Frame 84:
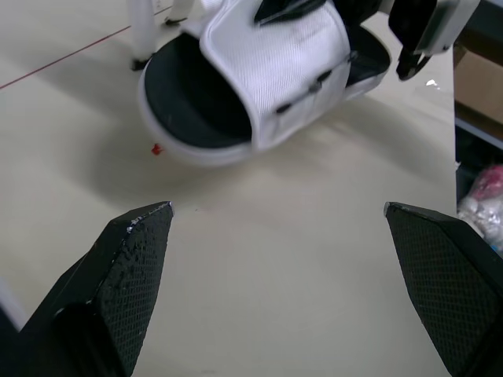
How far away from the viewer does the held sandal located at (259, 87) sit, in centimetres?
18.8 centimeters
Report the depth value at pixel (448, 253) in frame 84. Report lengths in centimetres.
6.9 centimeters
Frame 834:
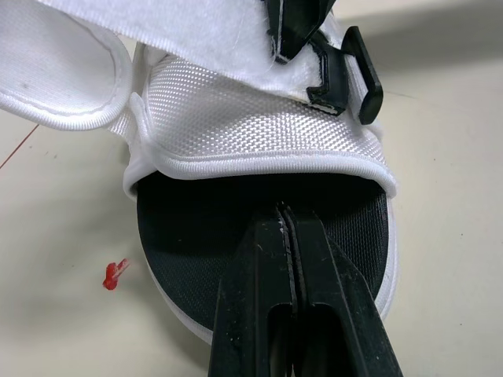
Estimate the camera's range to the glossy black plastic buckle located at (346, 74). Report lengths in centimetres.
9.2 centimeters
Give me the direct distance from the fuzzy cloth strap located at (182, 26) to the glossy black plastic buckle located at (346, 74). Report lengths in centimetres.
5.0 centimeters
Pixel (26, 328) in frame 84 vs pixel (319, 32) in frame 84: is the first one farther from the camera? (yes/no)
No
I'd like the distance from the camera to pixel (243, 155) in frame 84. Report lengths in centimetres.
20.2 centimeters
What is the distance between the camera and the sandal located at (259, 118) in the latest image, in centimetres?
8.5 centimeters
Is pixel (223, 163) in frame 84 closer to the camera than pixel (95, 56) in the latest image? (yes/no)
No
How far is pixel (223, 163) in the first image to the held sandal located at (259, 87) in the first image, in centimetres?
5.1 centimeters
